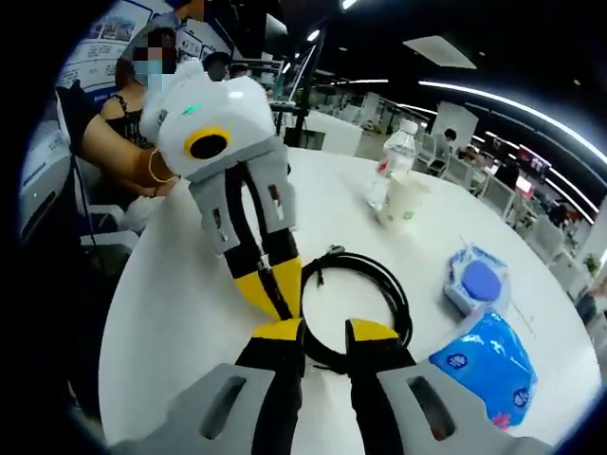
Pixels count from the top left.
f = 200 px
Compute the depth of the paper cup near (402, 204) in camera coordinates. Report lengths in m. roughly 0.294 meters
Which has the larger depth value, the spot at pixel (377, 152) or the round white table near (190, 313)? the spot at pixel (377, 152)
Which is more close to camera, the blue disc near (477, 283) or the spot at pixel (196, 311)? the spot at pixel (196, 311)
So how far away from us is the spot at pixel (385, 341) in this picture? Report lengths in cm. roughly 8.1 centimeters
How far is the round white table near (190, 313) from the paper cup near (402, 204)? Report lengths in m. roughly 0.310 meters
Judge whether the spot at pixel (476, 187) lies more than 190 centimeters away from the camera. yes
